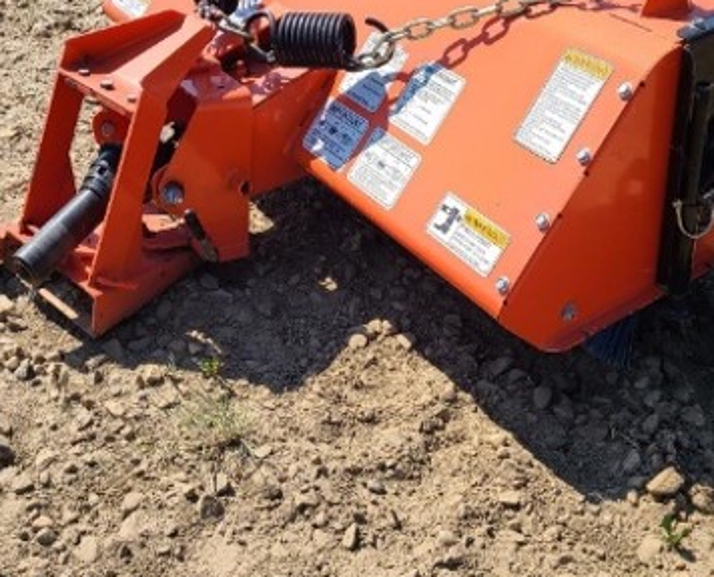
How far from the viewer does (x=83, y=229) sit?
3089mm

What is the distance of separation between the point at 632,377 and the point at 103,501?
1.32m

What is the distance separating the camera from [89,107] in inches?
172

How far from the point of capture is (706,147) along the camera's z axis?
110 inches

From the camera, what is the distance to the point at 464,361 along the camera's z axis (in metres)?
3.18

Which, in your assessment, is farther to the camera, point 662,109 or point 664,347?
point 664,347

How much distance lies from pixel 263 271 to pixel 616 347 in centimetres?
103

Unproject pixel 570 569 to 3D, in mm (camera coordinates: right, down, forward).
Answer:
(453, 597, 2658)

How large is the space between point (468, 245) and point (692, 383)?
737 millimetres

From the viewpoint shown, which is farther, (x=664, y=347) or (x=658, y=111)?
(x=664, y=347)

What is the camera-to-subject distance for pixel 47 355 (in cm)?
321

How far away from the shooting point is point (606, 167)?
2677 millimetres

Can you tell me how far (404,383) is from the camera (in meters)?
3.13

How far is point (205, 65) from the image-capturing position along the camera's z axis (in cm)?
319

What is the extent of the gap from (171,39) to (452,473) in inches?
50.6

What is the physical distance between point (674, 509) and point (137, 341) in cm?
140

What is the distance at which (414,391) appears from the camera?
310 centimetres

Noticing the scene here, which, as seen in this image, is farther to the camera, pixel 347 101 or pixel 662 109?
pixel 347 101

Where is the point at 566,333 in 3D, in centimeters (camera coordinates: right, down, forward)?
(48, 10, 282)

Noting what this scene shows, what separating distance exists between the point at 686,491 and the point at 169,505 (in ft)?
3.84

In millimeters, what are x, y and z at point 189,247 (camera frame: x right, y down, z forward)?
(-450, -111, 3335)
